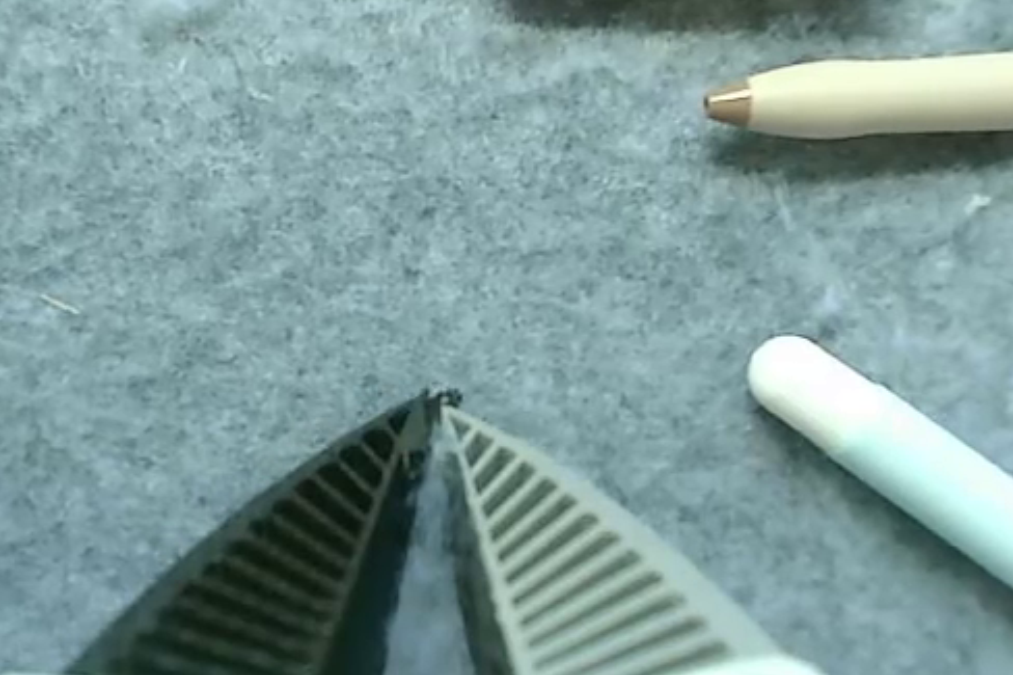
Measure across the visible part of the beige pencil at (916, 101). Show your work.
True size ~ 1.0 cm
Endpoints: (915, 58), (918, 133)
Size in pixels = sqrt((918 - 915)**2 + (133 - 58)**2) = 75 px
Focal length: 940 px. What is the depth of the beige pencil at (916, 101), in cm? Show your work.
Distance from the camera = focal length * true size / size in pixels = 940 * 1.0 / 75 = 12.5 cm
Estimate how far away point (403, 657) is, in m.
0.13
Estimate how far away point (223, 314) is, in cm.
14.2
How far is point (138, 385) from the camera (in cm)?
14.2
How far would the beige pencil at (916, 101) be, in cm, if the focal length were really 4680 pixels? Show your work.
Distance from the camera = focal length * true size / size in pixels = 4680 * 1.0 / 75 = 62.4 cm
